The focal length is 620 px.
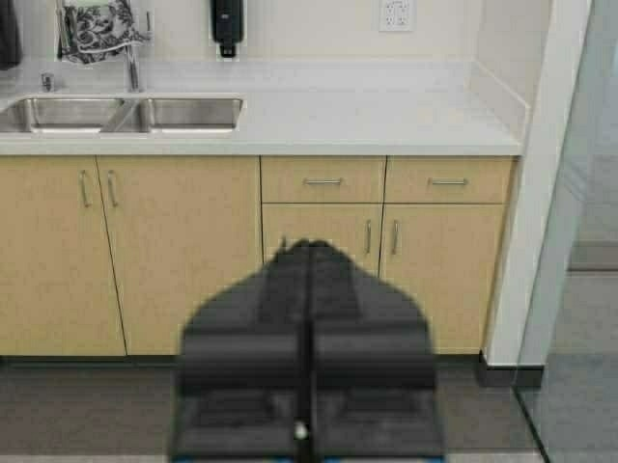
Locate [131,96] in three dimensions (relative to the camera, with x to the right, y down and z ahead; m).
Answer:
(-0.634, -0.380, 1.930)

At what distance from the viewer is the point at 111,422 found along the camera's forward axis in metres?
1.73

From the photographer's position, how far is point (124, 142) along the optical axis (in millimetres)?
1544

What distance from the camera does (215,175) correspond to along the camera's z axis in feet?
5.25

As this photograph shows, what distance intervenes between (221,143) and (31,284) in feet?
2.33

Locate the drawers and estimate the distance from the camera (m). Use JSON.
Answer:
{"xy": [323, 179], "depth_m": 1.616}

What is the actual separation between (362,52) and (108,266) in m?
1.02

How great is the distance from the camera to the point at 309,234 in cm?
168.9

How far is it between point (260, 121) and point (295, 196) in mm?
251

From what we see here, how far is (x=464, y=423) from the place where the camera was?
1.73 m

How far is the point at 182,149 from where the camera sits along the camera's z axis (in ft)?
5.07

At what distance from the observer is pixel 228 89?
6.669 feet

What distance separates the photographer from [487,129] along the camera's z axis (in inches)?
66.21

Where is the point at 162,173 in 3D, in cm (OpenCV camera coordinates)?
(-44.4, -11.8, 159.7)

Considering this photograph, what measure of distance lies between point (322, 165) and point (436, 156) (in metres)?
0.29
